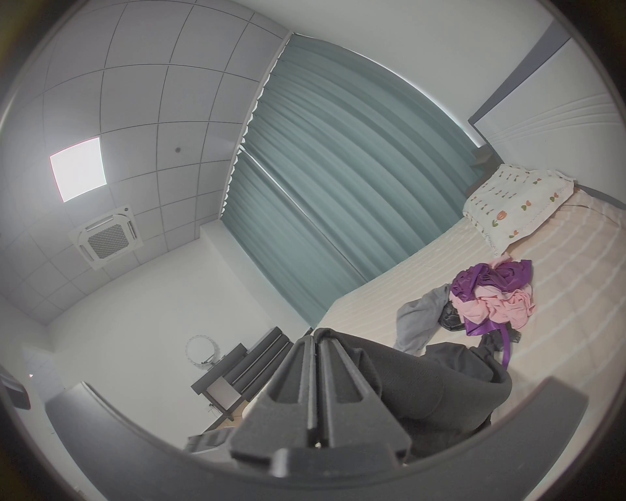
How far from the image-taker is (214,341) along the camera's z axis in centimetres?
230.6

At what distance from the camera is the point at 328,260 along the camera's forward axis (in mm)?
2145

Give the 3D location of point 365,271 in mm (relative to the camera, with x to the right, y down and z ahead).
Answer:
(612, 247, 1918)

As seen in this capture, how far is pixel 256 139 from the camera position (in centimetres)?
194.5

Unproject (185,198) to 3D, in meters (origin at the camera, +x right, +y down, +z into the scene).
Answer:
(-1.932, -0.794, 2.115)

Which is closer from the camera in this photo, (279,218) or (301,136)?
(301,136)

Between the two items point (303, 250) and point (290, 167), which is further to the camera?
point (303, 250)

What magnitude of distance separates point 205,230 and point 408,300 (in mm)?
3387

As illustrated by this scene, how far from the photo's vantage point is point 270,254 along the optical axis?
274.9 cm

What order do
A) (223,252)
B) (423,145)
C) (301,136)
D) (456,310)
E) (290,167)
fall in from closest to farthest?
(456,310), (423,145), (301,136), (290,167), (223,252)

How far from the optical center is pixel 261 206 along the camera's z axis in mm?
2404

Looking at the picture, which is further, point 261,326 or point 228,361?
point 261,326

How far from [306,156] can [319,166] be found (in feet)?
0.655

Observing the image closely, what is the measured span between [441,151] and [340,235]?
129.5cm

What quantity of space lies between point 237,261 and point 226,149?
1.892 meters

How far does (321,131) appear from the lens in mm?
1493

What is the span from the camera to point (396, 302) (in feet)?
2.802

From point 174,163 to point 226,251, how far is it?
1.753 metres

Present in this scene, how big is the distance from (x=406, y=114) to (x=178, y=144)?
93.08 inches

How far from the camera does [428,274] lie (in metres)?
0.805

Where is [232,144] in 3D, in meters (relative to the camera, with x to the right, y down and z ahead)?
(-1.157, -1.525, 2.054)

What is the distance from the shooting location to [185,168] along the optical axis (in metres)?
1.745

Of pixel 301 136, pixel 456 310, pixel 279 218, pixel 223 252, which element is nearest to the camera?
pixel 456 310
